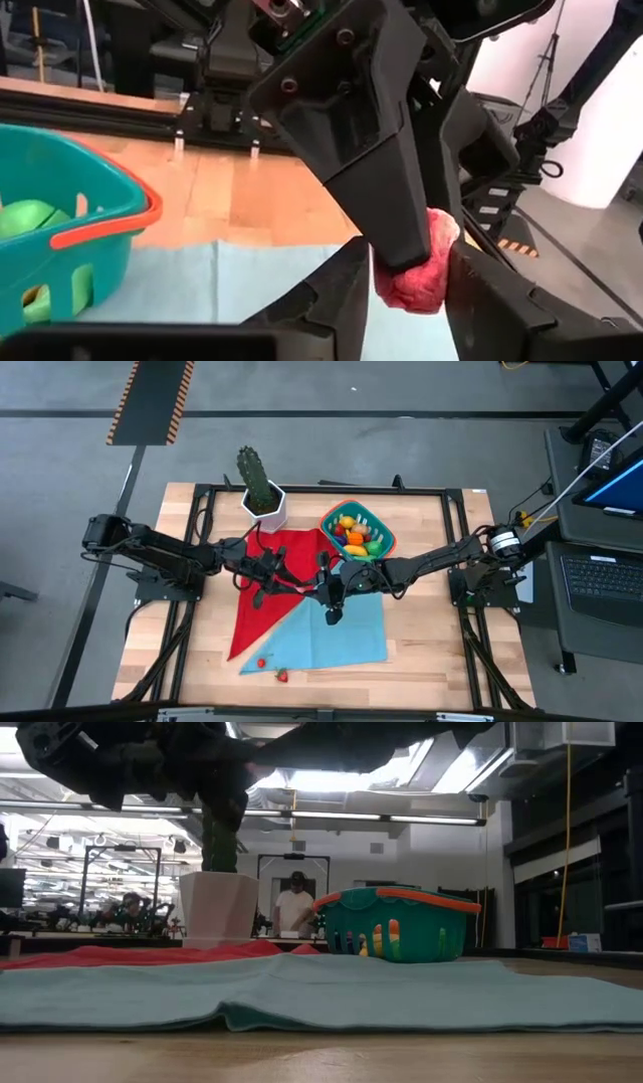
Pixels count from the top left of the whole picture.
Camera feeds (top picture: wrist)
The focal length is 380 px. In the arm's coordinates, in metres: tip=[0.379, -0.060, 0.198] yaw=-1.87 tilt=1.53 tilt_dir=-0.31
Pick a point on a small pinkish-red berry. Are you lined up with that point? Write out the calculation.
Small pinkish-red berry: pixel (412, 289)
Where the gripper would land if it went straight down: (406, 251)
Gap right in the picture ≈ 0.003 m
Gap up in the picture ≈ -0.006 m
Picture right, in the arm's axes = (cos(yaw), sin(yaw)) = (cos(-1.87), sin(-1.87)) = (-0.295, -0.956)
Picture up, in the arm's axes = (-sin(yaw), cos(yaw)) = (0.956, -0.295)
Move = gap right * picture right + gap up * picture up = 0.003 * (-0.295, -0.956) + (-0.006) * (0.956, -0.295) = (-0.007, -0.001) m
Target = tip + move = (0.379, -0.060) + (-0.007, -0.001) = (0.372, -0.061) m
Distance to move = sqrt((-0.007)^2 + (-0.001)^2) = 0.007 m
Lined up (within 0.02 m)? 0.007 < 0.02, so yes
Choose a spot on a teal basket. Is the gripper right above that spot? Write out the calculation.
Teal basket: pixel (66, 223)
Where the gripper would land if it went straight down: (406, 251)
Gap right in the picture ≈ -0.172 m
Gap up in the picture ≈ 0.097 m
Picture right, in the arm's axes = (cos(yaw), sin(yaw)) = (cos(-1.87), sin(-1.87)) = (-0.295, -0.956)
Picture up, in the arm's axes = (-sin(yaw), cos(yaw)) = (0.956, -0.295)
Move = gap right * picture right + gap up * picture up = -0.172 * (-0.295, -0.956) + 0.097 * (0.956, -0.295) = (0.143, 0.136) m
Target = tip + move = (0.379, -0.060) + (0.143, 0.136) = (0.522, 0.076) m
Distance to move = sqrt(0.143^2 + 0.136^2) = 0.197 m
Lined up (within 0.02 m)? 0.197 >= 0.02, so no
